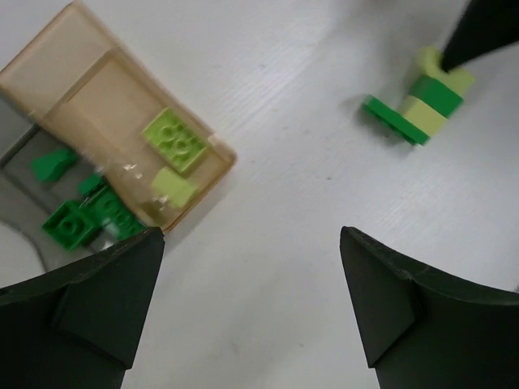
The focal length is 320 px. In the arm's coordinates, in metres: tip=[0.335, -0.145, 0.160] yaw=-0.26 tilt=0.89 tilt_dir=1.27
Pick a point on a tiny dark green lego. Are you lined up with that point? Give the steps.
Tiny dark green lego: at (49, 166)
Where the gripper would land, going straight down: (246, 216)
Offset right in the image ~ -0.167 m
Offset up in the image ~ 0.045 m
Image right, in the arm's axes = (cos(yaw), sin(yaw)) = (cos(-0.26), sin(-0.26)) = (0.966, -0.257)
Image up, in the arm's axes = (-sin(yaw), cos(yaw)) = (0.257, 0.966)
Move = offset right * image right + offset up * image up = -0.167 * (0.966, -0.257) + 0.045 * (0.257, 0.966) = (-0.150, 0.086) m
New position = tip + move = (0.335, -0.145) + (-0.150, 0.086) = (0.185, -0.059) m
Distance to move = sqrt((-0.150)**2 + 0.086**2) = 0.173 m
Lined up (within 0.02 m)? 0.173 >= 0.02, so no
